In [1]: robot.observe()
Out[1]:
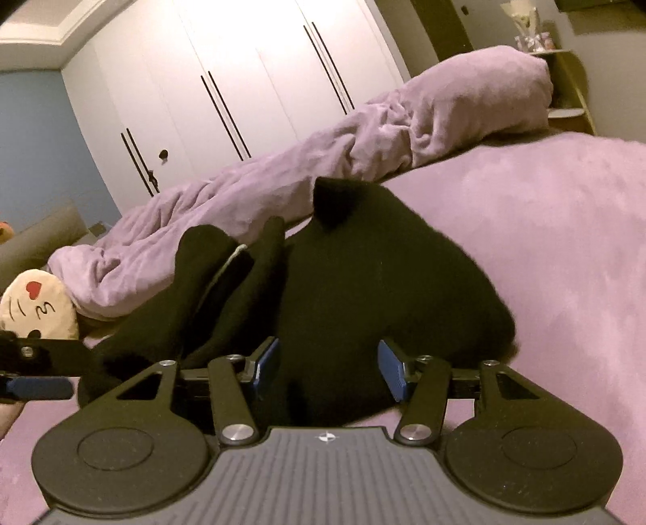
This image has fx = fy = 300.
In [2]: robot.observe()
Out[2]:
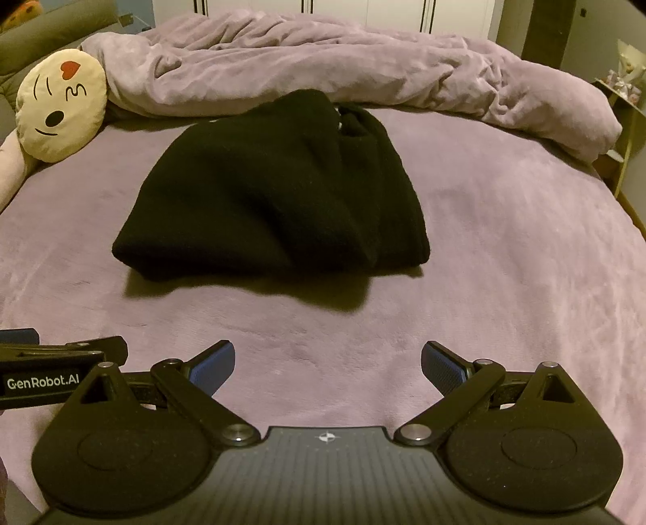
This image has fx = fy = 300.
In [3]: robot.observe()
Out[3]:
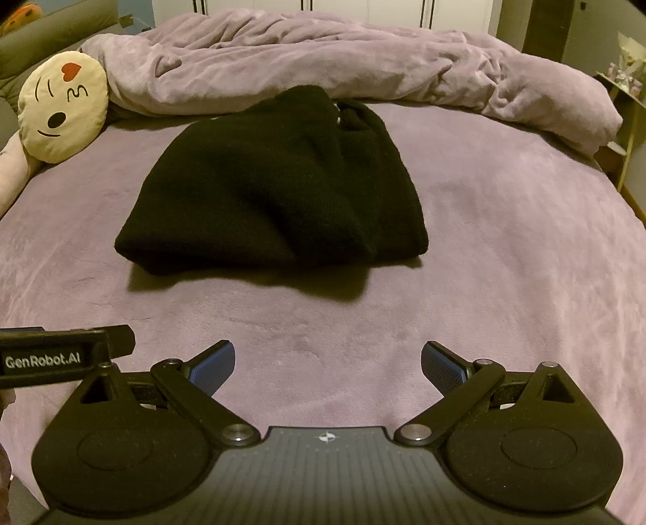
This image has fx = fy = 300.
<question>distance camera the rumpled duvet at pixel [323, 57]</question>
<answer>0.477 m</answer>
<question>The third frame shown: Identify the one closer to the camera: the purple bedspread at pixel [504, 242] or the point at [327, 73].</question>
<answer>the purple bedspread at pixel [504, 242]</answer>
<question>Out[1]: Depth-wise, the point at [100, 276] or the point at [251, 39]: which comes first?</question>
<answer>the point at [100, 276]</answer>
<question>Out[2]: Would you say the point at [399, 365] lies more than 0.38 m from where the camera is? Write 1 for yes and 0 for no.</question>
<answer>0</answer>
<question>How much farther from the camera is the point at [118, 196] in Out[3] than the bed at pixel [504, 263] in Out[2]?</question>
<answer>0.075 m</answer>
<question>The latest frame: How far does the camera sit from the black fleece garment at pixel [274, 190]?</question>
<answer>0.256 m</answer>
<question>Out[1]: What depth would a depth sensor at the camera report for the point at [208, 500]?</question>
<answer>0.036 m</answer>
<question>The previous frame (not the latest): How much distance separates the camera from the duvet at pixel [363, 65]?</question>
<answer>0.482 m</answer>
